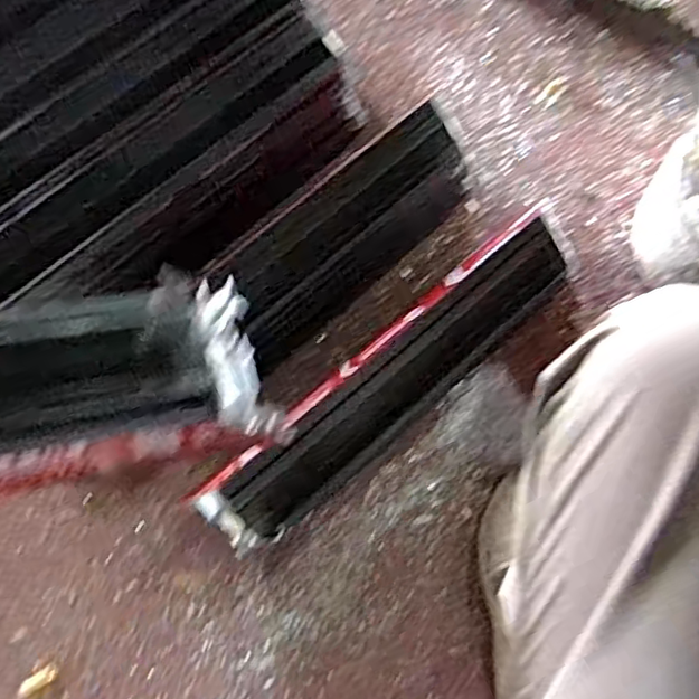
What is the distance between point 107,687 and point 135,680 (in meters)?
0.030

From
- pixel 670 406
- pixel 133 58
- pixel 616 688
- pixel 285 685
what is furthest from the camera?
pixel 133 58

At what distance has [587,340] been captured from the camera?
0.384m

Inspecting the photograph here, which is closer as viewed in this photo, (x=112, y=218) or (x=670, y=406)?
(x=670, y=406)

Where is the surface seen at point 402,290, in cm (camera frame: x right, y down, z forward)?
(7.2, -7.6, 91.3)

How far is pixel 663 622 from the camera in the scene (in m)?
0.294

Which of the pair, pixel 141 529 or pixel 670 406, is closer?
pixel 670 406

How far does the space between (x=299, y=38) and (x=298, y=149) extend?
5.11 inches

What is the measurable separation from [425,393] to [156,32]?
0.552 m

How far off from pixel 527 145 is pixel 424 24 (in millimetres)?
258

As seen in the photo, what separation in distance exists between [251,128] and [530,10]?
543mm

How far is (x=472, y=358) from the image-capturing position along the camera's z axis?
831 mm

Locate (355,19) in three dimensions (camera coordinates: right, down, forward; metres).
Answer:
(0.012, -0.503, 1.089)

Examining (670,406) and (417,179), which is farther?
(417,179)

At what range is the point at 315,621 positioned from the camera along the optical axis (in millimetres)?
765

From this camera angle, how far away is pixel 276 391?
868 millimetres

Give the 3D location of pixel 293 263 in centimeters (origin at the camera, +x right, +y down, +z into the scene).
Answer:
(-6.7, -10.5, 86.6)

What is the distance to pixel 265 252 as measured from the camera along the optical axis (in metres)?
0.849

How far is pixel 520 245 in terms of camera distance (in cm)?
79.8

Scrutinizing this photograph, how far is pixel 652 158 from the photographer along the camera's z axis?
971mm

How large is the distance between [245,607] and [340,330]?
0.356 meters

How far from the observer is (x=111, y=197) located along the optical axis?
80.2 cm

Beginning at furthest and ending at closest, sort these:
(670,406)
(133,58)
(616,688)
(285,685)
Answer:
(133,58) → (285,685) → (670,406) → (616,688)
